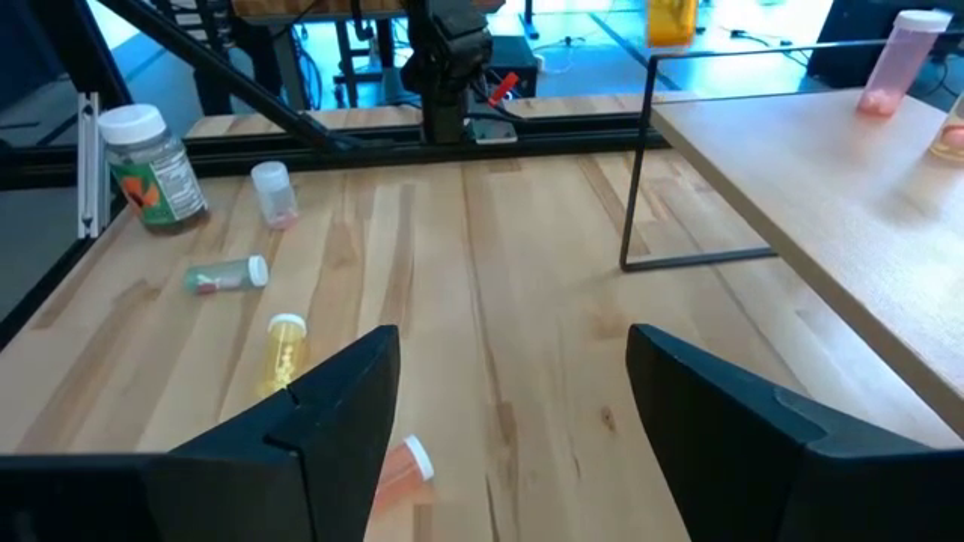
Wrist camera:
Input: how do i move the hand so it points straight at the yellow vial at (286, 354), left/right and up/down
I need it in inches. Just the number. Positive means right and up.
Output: [-5.9, -5.0]
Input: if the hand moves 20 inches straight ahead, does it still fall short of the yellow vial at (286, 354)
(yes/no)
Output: no
